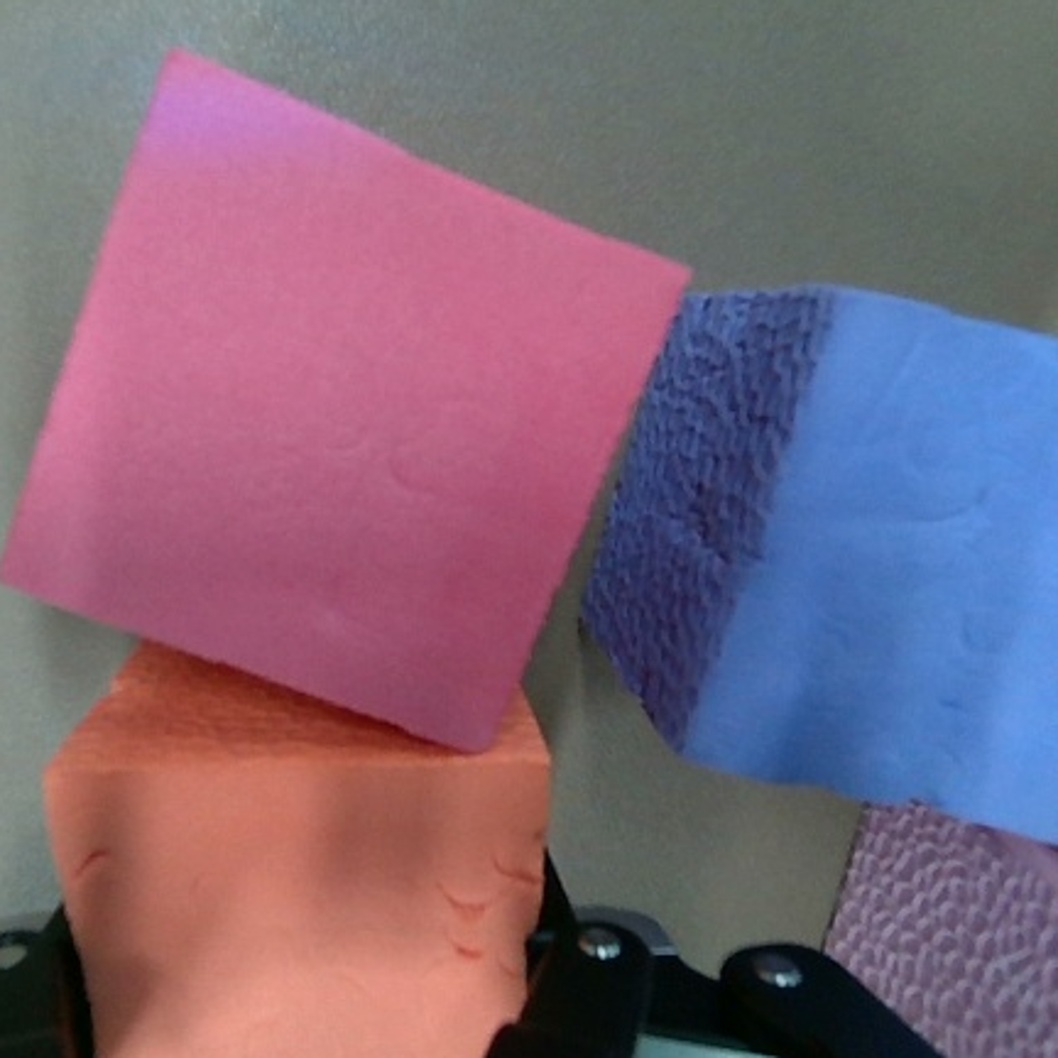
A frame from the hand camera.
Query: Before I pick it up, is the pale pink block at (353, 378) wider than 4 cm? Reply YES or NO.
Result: YES
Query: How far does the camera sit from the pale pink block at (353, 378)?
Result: 9.6 cm
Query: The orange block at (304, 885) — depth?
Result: 10.6 cm
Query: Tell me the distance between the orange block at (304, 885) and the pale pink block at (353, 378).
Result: 5.6 cm
